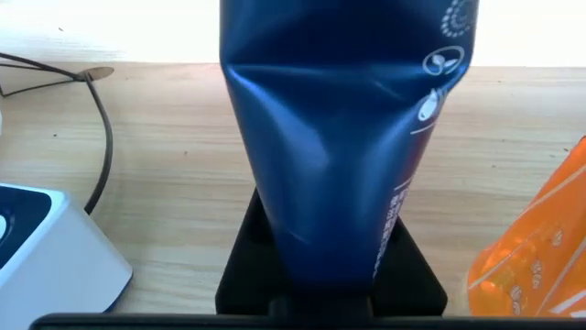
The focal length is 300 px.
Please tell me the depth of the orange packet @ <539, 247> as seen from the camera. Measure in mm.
About 96 millimeters
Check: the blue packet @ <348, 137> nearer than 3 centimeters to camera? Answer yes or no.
No
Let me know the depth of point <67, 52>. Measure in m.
About 0.402 meters
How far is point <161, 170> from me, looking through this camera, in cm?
About 24.1 centimeters
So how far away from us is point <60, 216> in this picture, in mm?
About 119 millimeters
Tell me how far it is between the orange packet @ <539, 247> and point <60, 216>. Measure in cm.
About 17.4 centimeters
